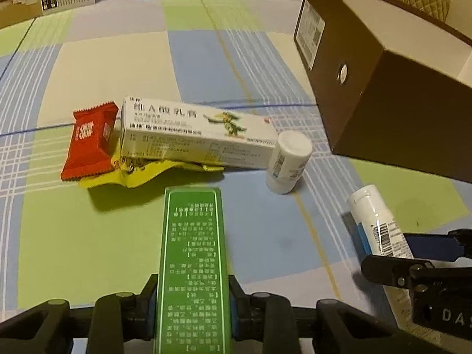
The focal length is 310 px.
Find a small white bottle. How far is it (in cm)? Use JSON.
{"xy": [285, 161], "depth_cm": 21.3}
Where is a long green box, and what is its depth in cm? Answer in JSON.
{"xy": [193, 257], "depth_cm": 13.7}
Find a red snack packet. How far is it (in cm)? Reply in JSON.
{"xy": [91, 140], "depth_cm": 22.9}
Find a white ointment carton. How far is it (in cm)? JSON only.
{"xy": [198, 137], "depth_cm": 21.6}
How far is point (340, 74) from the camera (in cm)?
25.3
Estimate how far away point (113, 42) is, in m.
0.356
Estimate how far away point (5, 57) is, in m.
0.334
